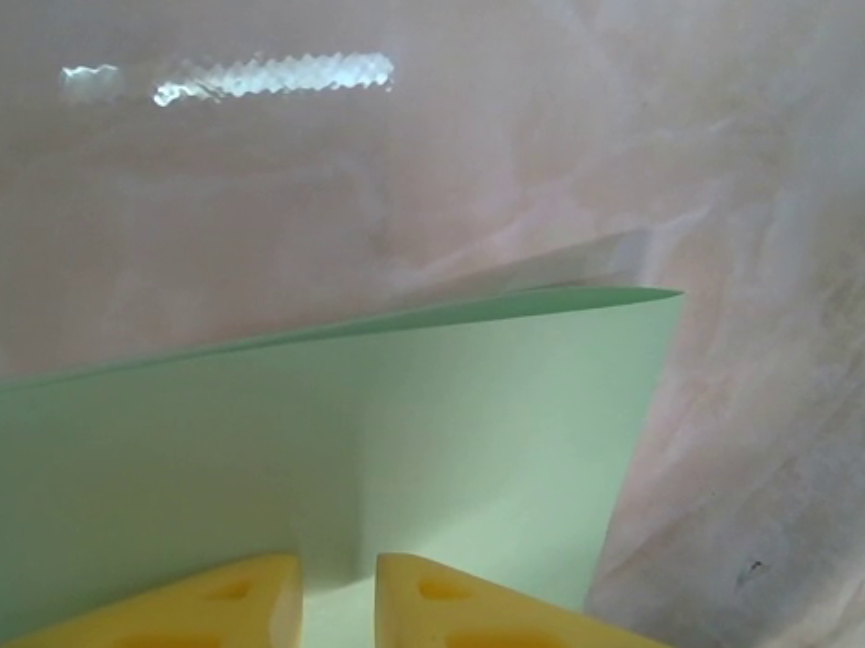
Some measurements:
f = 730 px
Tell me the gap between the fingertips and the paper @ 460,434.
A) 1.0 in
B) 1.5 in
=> A
